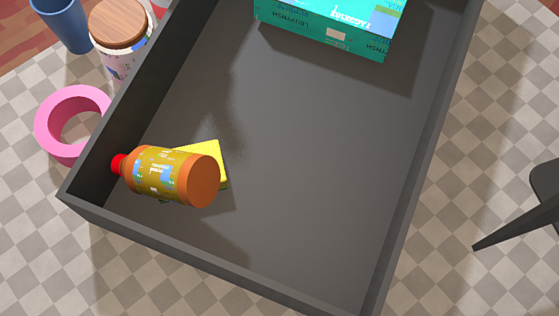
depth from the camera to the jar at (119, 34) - 699 millimeters
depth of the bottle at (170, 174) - 618 millimeters
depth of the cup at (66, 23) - 745 millimeters
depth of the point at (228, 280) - 677 millimeters
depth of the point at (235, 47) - 832 millimeters
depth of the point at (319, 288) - 693 millimeters
